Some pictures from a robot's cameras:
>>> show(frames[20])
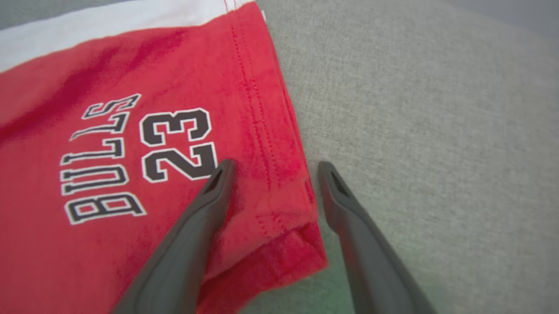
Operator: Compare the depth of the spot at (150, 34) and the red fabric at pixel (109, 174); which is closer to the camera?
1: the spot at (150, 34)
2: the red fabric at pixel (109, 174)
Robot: 2
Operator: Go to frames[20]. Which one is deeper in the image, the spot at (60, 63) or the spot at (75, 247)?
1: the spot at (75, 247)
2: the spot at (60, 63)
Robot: 2
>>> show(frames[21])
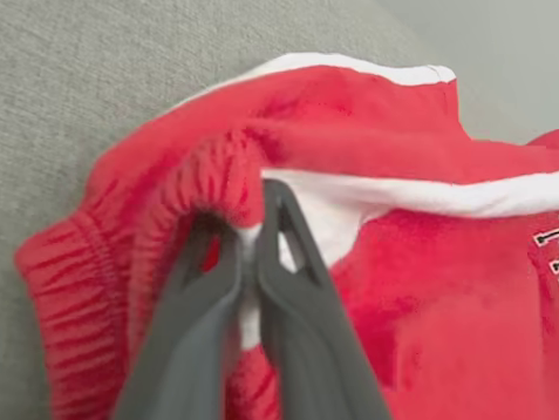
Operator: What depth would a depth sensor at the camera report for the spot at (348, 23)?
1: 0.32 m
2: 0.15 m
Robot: 1
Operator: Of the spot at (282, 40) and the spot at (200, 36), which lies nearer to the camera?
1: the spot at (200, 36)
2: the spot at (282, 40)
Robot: 1
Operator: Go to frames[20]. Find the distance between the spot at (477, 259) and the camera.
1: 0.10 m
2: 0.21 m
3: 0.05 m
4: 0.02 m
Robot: 1
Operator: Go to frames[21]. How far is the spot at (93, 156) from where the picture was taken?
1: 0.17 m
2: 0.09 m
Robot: 1
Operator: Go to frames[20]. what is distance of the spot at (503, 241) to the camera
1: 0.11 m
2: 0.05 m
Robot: 1
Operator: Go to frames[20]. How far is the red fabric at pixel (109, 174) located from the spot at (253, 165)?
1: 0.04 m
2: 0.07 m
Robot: 2
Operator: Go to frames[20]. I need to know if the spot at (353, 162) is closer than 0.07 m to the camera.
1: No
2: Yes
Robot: 1
